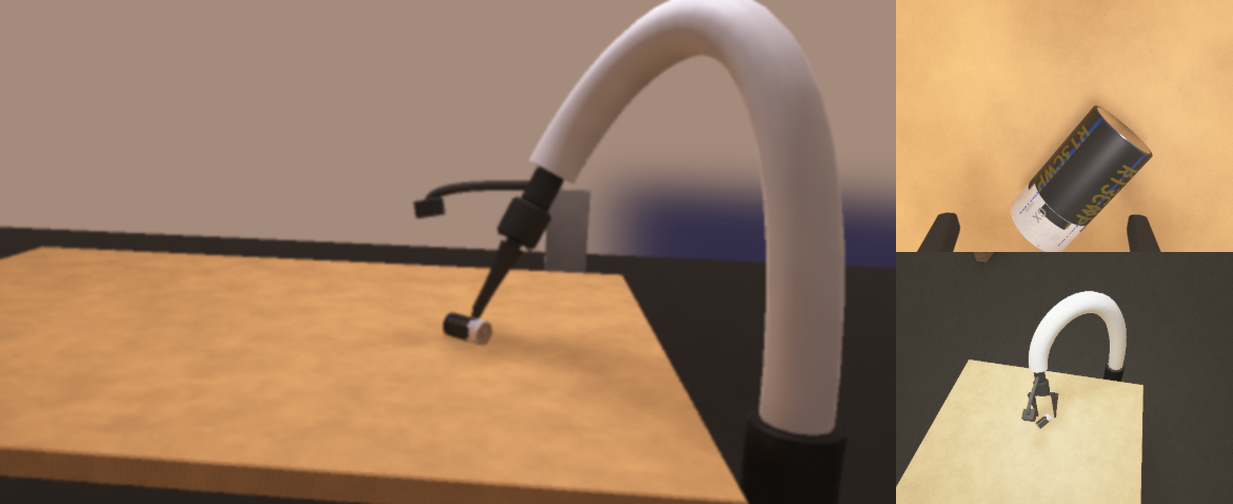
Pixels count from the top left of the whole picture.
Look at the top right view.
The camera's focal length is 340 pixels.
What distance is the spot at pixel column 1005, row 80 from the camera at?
16.7 centimeters
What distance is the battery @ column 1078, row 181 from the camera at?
13.6 centimeters
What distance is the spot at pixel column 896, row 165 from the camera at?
18.7 centimeters
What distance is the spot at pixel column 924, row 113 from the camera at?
17.8 centimeters
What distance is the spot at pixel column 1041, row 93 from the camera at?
16.5 centimeters
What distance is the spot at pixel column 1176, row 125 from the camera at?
15.7 centimeters
